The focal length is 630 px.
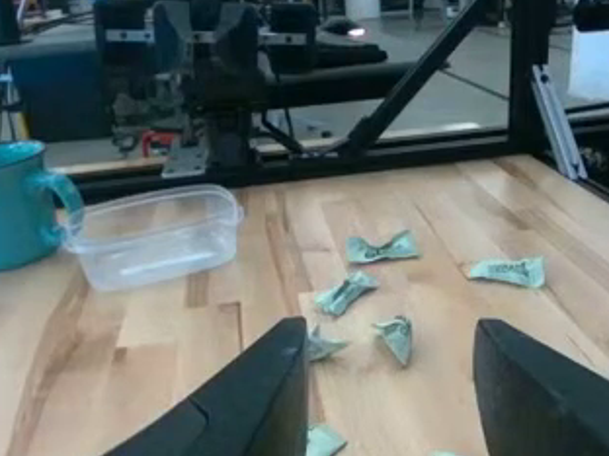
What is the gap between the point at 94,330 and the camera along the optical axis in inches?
17.73

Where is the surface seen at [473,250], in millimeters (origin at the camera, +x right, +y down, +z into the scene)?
(136, 18, 504)

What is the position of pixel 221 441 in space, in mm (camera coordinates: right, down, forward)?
(-8, 22, 65)

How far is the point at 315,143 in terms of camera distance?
0.721 m

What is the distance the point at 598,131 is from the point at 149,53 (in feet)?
1.697

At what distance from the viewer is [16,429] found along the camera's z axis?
359 mm

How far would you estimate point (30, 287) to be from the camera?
0.515 metres

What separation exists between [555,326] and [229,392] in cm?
36.3

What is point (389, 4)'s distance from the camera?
152.16 inches

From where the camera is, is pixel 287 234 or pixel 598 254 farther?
pixel 287 234

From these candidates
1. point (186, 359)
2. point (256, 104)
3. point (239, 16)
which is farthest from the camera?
point (256, 104)

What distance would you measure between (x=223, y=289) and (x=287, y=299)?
5.5 cm

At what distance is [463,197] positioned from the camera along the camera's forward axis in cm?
59.9

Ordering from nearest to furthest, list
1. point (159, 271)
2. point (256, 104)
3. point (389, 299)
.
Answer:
1. point (389, 299)
2. point (159, 271)
3. point (256, 104)

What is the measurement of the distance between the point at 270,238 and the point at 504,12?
0.392 metres

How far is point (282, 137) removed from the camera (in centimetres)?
72.5

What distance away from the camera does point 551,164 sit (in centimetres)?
68.0

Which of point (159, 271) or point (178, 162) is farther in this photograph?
point (178, 162)

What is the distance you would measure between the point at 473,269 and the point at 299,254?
0.142 meters

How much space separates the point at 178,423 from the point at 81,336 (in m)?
0.404

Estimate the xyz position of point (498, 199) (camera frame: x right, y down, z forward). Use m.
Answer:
(0.183, -0.027, 0.587)

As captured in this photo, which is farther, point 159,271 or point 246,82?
point 246,82

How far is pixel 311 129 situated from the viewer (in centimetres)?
75.0
